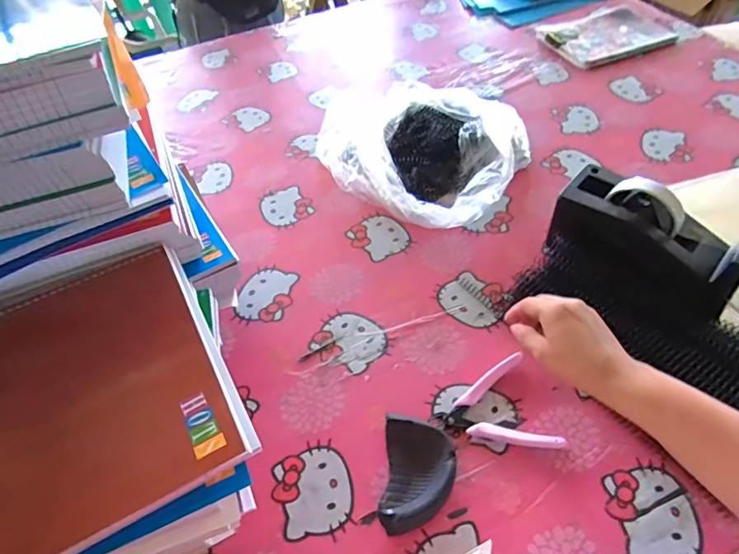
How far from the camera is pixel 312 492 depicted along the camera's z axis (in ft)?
1.50

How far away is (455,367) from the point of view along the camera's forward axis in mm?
527

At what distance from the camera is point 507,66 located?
0.92 metres

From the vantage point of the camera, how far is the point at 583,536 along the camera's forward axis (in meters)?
0.42

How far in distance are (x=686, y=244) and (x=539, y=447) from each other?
0.875 feet

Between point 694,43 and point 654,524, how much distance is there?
36.13 inches

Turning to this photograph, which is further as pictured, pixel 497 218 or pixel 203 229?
pixel 497 218

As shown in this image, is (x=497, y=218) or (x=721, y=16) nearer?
(x=497, y=218)

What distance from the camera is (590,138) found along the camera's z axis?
29.91 inches

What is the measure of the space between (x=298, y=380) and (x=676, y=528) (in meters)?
0.38

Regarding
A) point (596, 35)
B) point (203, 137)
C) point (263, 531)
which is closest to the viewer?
point (263, 531)

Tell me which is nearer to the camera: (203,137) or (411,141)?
(411,141)

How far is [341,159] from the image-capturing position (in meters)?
0.72

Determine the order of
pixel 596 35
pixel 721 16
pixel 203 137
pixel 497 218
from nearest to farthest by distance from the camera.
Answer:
pixel 497 218, pixel 203 137, pixel 596 35, pixel 721 16

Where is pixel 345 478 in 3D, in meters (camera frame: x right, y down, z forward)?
(-0.023, 0.195, 0.463)

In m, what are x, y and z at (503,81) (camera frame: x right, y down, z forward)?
(0.250, -0.365, 0.892)

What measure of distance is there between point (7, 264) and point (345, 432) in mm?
332

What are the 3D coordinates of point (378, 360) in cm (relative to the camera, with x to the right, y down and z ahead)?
(1.0, 9.4, 53.7)

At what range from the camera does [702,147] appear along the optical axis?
2.368ft

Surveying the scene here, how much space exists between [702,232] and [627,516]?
11.92 inches

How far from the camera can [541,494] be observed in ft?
1.45

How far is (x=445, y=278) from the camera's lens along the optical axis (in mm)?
605

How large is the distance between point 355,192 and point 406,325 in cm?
22.3
